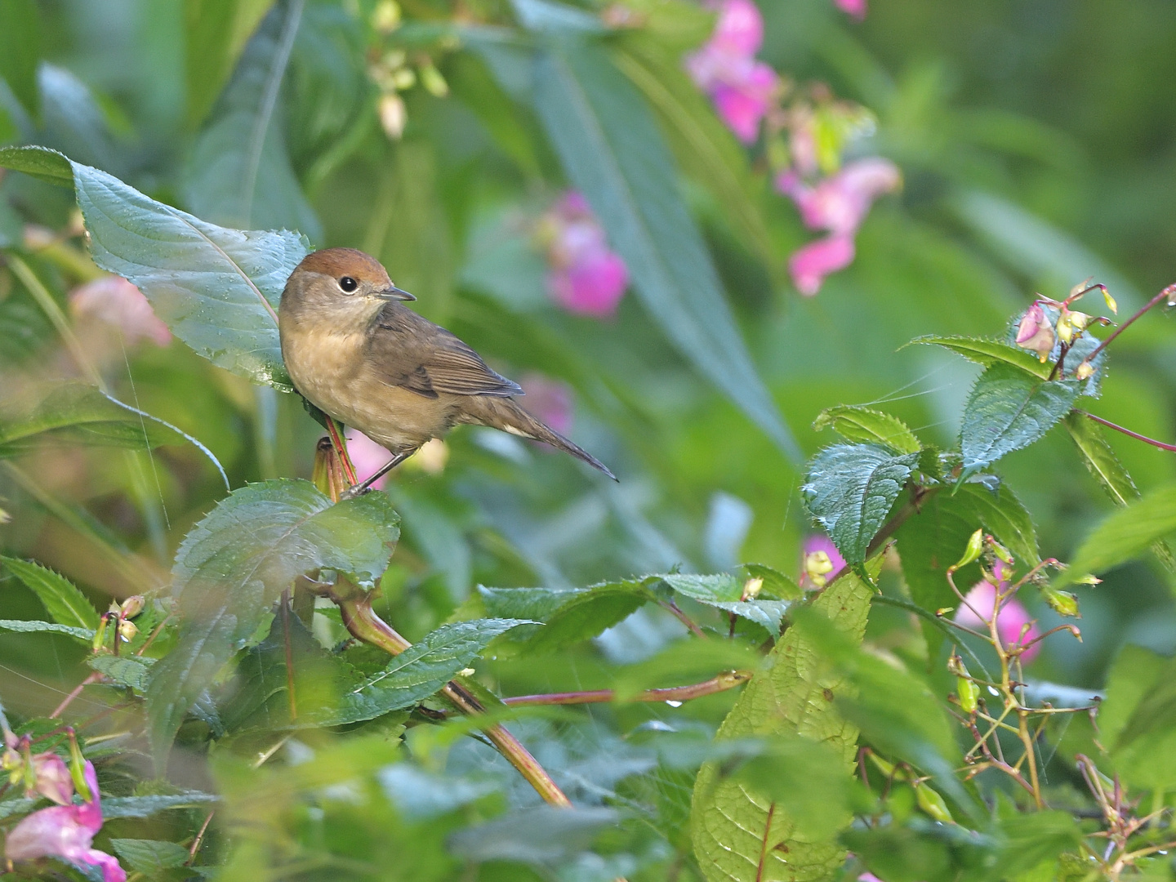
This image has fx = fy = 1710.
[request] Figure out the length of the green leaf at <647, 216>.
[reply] 191 millimeters
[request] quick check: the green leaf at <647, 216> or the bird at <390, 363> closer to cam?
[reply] The bird
